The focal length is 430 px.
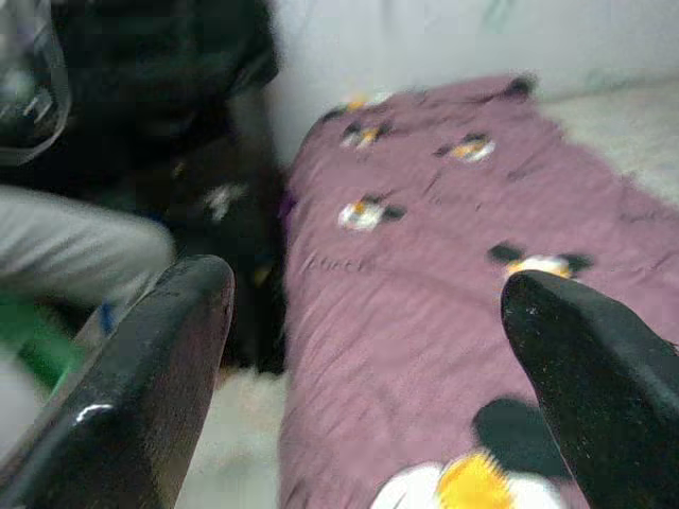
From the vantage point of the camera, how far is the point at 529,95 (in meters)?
1.159

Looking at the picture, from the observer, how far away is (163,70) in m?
0.861

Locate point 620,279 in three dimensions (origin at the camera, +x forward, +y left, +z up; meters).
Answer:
(0.583, -0.377, -0.034)

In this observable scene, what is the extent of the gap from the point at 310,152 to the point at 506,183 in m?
0.516

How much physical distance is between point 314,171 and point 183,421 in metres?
0.981

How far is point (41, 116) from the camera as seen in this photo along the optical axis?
0.893m

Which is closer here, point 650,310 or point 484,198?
point 650,310

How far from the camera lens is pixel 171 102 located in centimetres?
89.4

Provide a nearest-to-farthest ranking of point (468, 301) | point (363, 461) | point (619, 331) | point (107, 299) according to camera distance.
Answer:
point (619, 331), point (363, 461), point (468, 301), point (107, 299)

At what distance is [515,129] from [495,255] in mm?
499

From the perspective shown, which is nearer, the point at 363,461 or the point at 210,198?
the point at 363,461

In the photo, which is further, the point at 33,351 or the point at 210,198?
the point at 210,198

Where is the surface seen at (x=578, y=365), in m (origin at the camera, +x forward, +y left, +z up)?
(0.073, -0.040, -0.019)

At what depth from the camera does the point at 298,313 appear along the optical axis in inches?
26.33

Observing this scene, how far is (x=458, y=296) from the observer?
0.603 meters

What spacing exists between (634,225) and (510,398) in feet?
1.321

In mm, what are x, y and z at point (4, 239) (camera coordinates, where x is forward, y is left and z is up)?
(658, 521, 24)

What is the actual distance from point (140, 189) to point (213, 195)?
16.6 cm

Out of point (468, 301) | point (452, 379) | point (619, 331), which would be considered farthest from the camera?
point (468, 301)

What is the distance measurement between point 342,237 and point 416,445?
1.390ft

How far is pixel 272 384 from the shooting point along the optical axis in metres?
1.051

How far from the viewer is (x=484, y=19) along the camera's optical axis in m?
1.175

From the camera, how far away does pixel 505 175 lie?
34.37 inches
